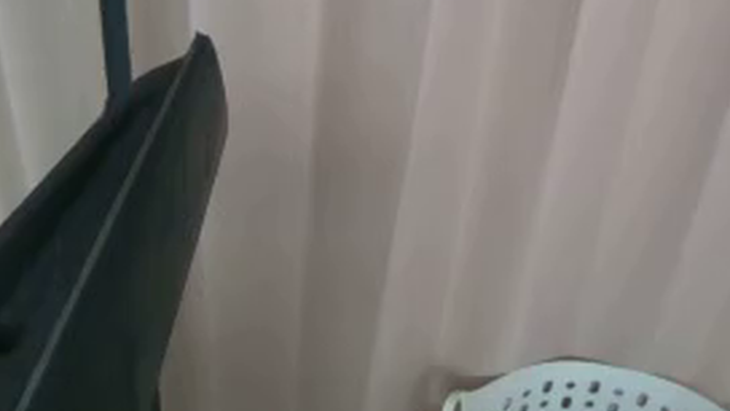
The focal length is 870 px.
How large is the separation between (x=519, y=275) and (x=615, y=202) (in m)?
0.156

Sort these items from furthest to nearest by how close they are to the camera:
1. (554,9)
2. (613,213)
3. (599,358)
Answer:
(599,358) > (613,213) > (554,9)

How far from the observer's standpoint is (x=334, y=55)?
3.174ft

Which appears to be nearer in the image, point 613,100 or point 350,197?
point 613,100

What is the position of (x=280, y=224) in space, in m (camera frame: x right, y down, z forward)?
(-0.102, 0.022, 1.139)

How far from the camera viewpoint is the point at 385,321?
1151 millimetres

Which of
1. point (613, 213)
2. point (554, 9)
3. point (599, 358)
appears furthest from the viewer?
point (599, 358)

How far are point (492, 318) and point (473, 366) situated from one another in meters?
0.106

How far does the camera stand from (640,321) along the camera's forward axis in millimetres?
1176

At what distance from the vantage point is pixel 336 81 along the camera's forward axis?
98.7 centimetres

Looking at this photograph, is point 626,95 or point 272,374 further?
point 272,374

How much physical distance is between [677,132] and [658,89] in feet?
0.221

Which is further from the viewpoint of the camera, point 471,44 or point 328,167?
point 328,167

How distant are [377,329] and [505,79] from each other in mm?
393

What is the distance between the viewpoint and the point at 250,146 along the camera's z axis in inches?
40.53

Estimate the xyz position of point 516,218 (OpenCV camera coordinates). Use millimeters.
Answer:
(185, 16, 1049)

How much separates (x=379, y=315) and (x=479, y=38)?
409 millimetres

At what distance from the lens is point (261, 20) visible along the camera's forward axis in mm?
927

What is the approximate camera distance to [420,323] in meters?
1.183

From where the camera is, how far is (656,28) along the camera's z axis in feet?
2.841

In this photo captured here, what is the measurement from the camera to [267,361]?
128.6 cm

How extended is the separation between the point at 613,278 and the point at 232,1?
595 mm

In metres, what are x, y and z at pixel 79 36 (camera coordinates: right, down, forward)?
(-0.297, -0.180, 0.954)
